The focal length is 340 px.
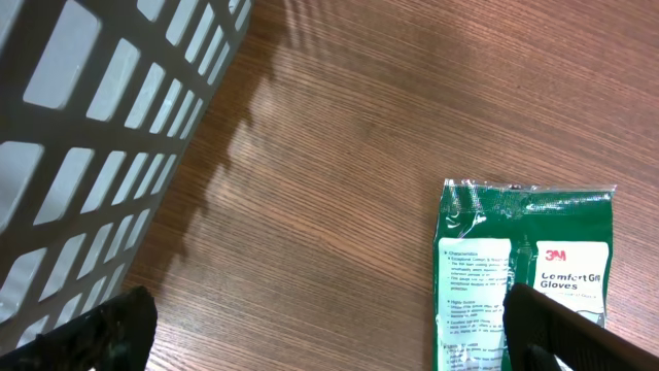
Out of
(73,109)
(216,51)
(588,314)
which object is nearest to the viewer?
(73,109)

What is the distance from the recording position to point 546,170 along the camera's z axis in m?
0.258

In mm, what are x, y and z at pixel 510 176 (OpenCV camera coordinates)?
(139, -7, 257)

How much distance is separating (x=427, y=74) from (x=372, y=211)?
112 millimetres

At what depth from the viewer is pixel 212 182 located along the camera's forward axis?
249mm

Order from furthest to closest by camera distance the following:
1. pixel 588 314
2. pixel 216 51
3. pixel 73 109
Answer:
pixel 588 314 → pixel 216 51 → pixel 73 109

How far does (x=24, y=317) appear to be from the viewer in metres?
0.123

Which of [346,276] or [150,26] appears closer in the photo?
[150,26]

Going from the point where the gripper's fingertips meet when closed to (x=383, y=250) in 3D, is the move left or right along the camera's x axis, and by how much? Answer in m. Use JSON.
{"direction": "right", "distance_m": 0.041}

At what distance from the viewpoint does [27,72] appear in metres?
0.073

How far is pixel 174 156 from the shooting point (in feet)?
0.660

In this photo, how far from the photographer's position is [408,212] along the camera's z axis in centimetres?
25.4

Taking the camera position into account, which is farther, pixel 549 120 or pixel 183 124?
pixel 549 120

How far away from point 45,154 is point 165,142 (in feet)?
0.279

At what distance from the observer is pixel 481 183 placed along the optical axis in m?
0.256

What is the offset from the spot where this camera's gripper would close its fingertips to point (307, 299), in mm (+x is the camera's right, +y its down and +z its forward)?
(-17, 51, 157)

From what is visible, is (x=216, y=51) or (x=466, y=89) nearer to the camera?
(x=216, y=51)

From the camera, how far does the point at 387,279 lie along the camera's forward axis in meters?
0.254

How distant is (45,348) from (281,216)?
188 mm

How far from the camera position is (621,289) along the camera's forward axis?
26.1 centimetres

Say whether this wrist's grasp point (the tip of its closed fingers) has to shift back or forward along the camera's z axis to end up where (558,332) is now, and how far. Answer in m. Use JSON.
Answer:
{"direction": "back", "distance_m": 0.025}

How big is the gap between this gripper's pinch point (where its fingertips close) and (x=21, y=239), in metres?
0.093

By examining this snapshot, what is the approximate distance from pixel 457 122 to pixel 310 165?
117mm

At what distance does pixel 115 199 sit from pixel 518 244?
0.255 metres

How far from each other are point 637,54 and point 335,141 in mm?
247

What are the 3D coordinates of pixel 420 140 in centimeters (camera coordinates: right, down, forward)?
(6.8, -3.5, 25.4)

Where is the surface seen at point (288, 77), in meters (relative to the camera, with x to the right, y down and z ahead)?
(-0.031, -0.081, 0.250)
